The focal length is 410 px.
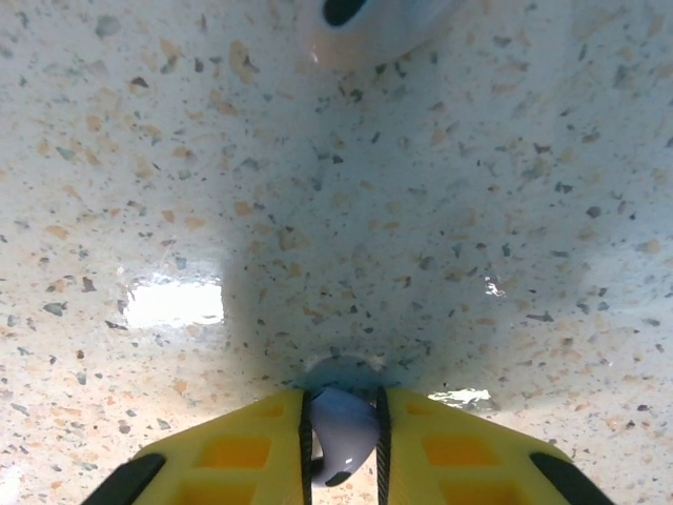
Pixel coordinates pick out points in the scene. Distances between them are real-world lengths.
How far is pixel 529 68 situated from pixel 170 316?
0.253 ft

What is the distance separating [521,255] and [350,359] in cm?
4.0

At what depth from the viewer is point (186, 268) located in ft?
0.254

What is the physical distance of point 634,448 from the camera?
0.323 ft

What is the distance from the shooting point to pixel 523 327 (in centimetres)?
8.3

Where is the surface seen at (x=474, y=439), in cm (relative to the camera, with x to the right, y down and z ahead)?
(2.3, 3.0, 6.8)

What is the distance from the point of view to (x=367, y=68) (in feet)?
0.201

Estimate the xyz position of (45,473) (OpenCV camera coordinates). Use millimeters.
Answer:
(-75, 56, 105)

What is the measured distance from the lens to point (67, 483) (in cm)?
10.7

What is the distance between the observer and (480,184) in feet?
0.228

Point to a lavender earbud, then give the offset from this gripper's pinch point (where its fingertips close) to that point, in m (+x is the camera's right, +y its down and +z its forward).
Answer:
(339,442), offset (-0.001, 0.003, -0.009)

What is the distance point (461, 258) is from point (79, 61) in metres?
0.070

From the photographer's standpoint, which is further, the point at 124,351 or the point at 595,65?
the point at 124,351

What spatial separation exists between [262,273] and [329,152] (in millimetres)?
26

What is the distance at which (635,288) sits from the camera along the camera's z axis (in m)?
0.078

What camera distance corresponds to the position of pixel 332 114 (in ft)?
0.213

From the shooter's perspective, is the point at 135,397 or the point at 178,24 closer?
the point at 178,24
